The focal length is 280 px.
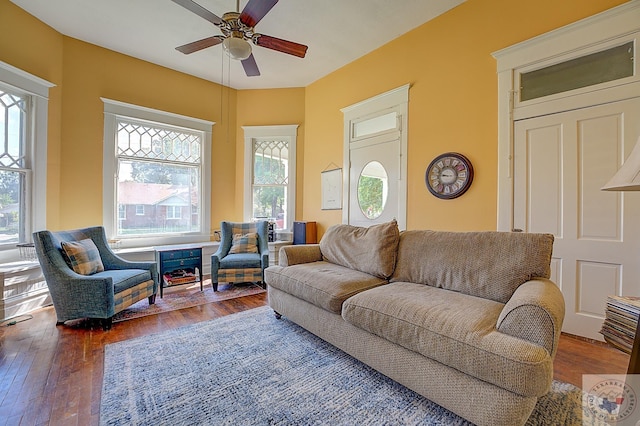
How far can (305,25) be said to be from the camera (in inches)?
137

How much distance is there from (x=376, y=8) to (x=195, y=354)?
12.8ft

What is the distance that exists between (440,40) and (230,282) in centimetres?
404

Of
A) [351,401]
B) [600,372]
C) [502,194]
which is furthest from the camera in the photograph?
[502,194]

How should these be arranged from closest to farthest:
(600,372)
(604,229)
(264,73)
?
(600,372) → (604,229) → (264,73)

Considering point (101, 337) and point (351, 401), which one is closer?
point (351, 401)

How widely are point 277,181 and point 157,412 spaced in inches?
161

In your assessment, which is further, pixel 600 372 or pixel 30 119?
pixel 30 119

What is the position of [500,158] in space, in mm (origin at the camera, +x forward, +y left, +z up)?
(2809, -1827, 552)

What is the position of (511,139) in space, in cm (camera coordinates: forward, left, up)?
(275, -190, 73)

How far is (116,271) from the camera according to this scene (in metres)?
3.04

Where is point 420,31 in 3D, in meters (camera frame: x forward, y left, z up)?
(3.46, -1.25, 2.27)

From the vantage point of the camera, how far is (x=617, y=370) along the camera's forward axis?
1.97 m

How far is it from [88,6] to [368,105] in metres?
3.53

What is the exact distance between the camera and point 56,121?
3.53 meters

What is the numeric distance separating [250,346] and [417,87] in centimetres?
345

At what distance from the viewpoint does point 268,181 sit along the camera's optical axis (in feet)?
17.1

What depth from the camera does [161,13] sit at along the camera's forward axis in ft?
10.6

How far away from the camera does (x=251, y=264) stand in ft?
12.7

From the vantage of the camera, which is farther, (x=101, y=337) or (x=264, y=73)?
(x=264, y=73)

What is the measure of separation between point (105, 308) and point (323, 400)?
2.23 metres

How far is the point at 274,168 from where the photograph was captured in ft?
17.2

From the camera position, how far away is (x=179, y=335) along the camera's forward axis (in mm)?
2463
